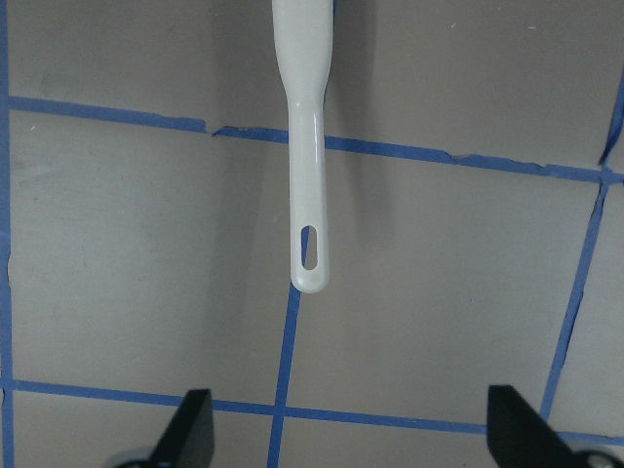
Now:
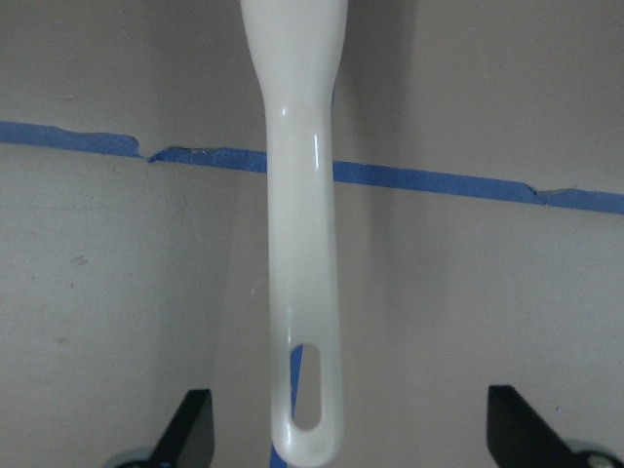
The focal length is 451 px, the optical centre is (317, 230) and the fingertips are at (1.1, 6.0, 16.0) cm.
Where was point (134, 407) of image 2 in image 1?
[196, 295]
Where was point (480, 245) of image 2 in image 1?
[416, 190]
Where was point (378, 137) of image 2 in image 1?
[353, 120]
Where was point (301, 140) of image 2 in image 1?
[307, 123]
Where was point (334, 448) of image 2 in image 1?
[324, 280]
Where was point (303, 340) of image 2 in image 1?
[308, 224]
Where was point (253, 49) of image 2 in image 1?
[280, 62]
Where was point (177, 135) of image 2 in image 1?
[230, 118]
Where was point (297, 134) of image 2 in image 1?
[305, 119]
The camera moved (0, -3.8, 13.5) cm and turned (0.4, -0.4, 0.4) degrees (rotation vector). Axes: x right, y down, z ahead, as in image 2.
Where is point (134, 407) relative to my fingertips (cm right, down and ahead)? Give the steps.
Match in image 1: (196, 295)
Lens distortion: small
Without the rotation = (196, 295) rotated by (-0.4, 0.4, -0.4) degrees = (200, 299)
Parallax in y = 299 − 407 = -108 px
Pixels from centre = 299 − 230 = 69 px
Depth = (focal length × move down − pixels from centre × move ahead) ÷ parallax = (451 × (-3.8) − 69 × 13.5) ÷ (-108) = (-1713.8 − 931.5) ÷ (-108) = -2645.3 ÷ (-108) = 24.5 cm
Right of the camera = (x − centre x) × depth ÷ focal length = (134 − 317) × 24.5 ÷ 451 = -9.9 cm
Down from the camera = (y − centre y) × depth ÷ focal length = (407 − 230) × 24.5 ÷ 451 = 9.6 cm
Offset = (right, down, depth) − fingertips = (-9.9, 9.6, 24.5) − (1.1, 6.0, 16.0) = (-11.0, 3.6, 8.5) cm
Between the fingers? no
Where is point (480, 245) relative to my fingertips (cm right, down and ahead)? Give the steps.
Match in image 1: (416, 190)
Lens distortion: small
Without the rotation = (416, 190) rotated by (-0.4, 0.4, -0.4) degrees = (419, 192)
Parallax in x = 419 − 480 = -61 px
Pixels from centre = 419 − 317 = 102 px
Depth = (focal length × move right − pixels from centre × move ahead) ÷ parallax = (451 × 0 − 102 × 13.5) ÷ (-61) = (0 − 1377) ÷ (-61) = -1377 ÷ (-61) = 22.6 cm
Right of the camera = (x − centre x) × depth ÷ focal length = (480 − 317) × 22.6 ÷ 451 = 8.2 cm
Down from the camera = (y − centre y) × depth ÷ focal length = (245 − 230) × 22.6 ÷ 451 = 0.8 cm
Offset = (right, down, depth) − fingertips = (8.2, 0.8, 22.6) − (1.1, 6.0, 16.0) = (7.1, -5.2, 6.6) cm
Between the fingers? no
